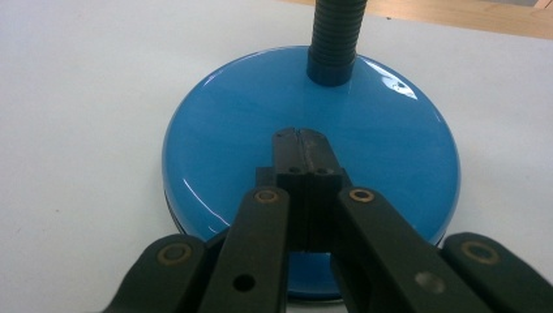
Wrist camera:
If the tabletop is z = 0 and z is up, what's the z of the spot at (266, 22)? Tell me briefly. The spot at (266, 22) is 0.000 metres above the tabletop.
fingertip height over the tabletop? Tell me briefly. The tool tip's height over the tabletop is 0.030 metres.
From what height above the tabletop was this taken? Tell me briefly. The camera is 0.125 metres above the tabletop.
